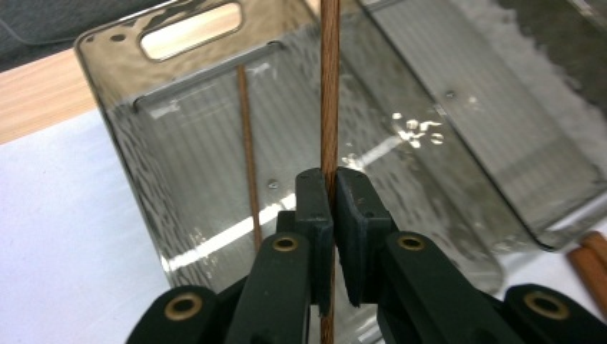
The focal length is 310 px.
> What distance is the wooden chopstick at pixel [329, 86] from the camera at?
Approx. 0.089 m.
> In this image, which is closer: the surface at [125, 327] or the surface at [52, 158]?
The surface at [125, 327].
> Measure how far the wooden chopstick at pixel [329, 86] and the surface at [22, 103] are from each other.
Approx. 0.329 m.
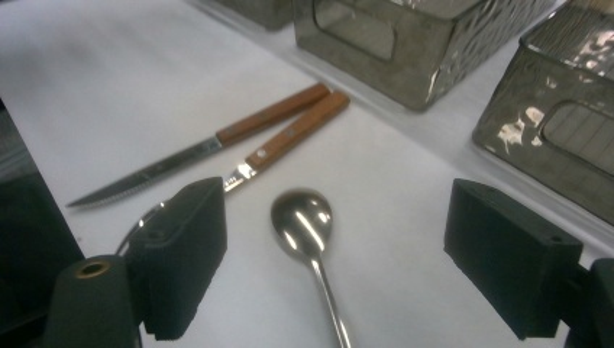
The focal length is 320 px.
> What distance is the shiny steel spoon at pixel [307, 232] from the camera at?
Approx. 0.190 m.
> In this image, which is closer: the surface at [275, 242] or the surface at [333, 84]?
The surface at [275, 242].
> Measure how far the shiny steel spoon at pixel [307, 232] and the surface at [481, 64] are from each other.
Approx. 0.226 m.
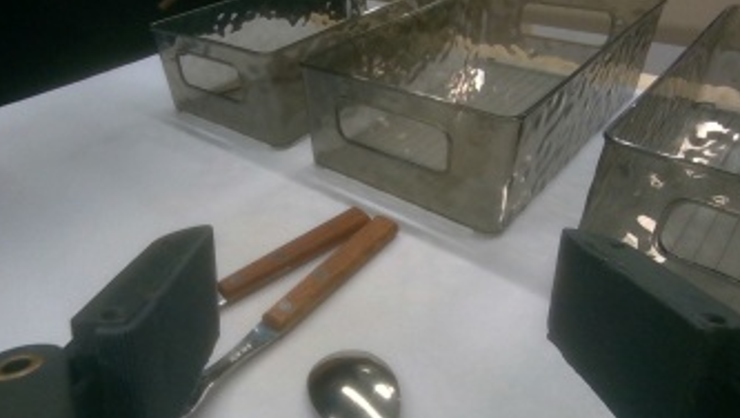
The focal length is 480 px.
> What distance is the spoon at pixel [358, 396] from the camera at?
Approx. 0.199 m.
> In this image, which is closer: the surface at [198, 147] or the surface at [234, 352]?
The surface at [234, 352].
> Measure how far the spoon at pixel [358, 396] and the surface at [198, 147] are from each other.
Approx. 0.265 m.
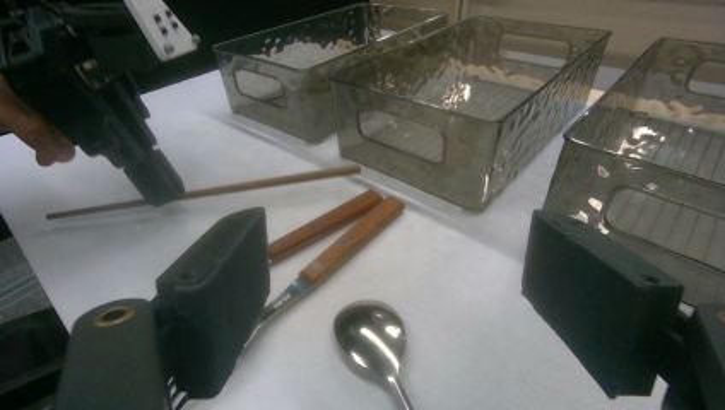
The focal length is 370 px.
> What distance is the surface at [481, 263] from the camera at?
Approx. 0.244 m.
> In this image, which is closer: the surface at [696, 216] or the spoon at pixel [371, 335]?
The spoon at pixel [371, 335].
> Measure how far the surface at [394, 267] and the spoon at pixel [371, 335] are from each other.
Approx. 0.055 m.
